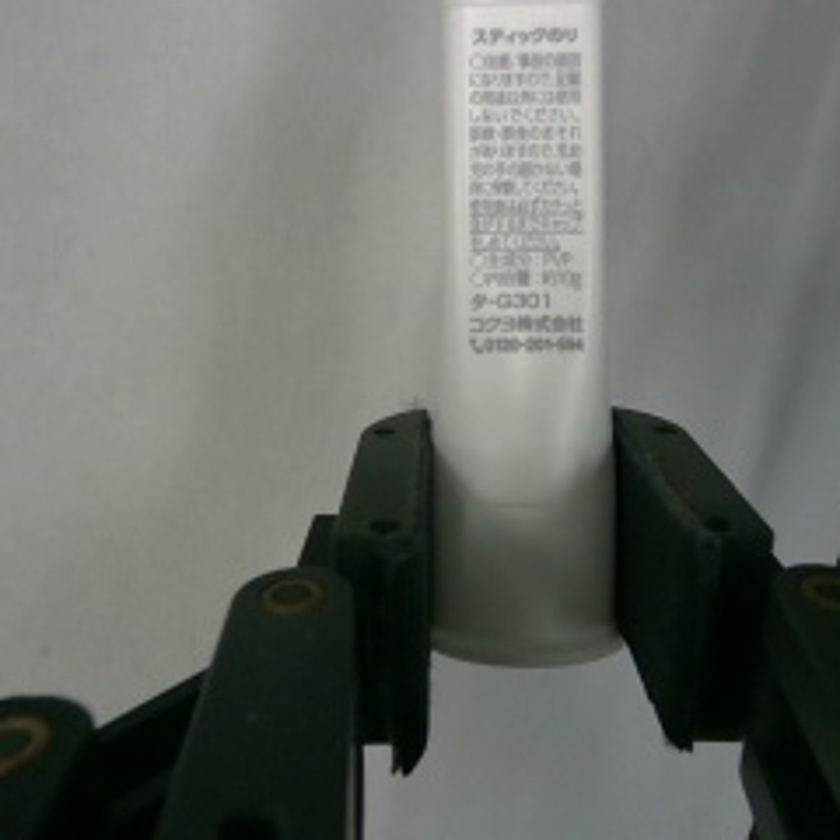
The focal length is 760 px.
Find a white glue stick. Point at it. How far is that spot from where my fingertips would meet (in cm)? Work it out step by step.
Where the fingertips would meet: at (519, 471), depth ≈ 11.4 cm
White glue stick: at (523, 463), depth ≈ 7.9 cm
Ahead = object depth − fingertip depth = 7.9 − 11.4 = -3.5 cm
Right of the fingertips ≈ -0.3 cm
Down from the fingertips ≈ -0.3 cm
Distance = √(ahead² + right² + down²) = √((-3.5)² + (-0.3)² + (-0.3)²) = 3.5 cm
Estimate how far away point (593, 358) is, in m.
0.079
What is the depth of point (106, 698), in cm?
13.6
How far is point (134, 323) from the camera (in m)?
0.140
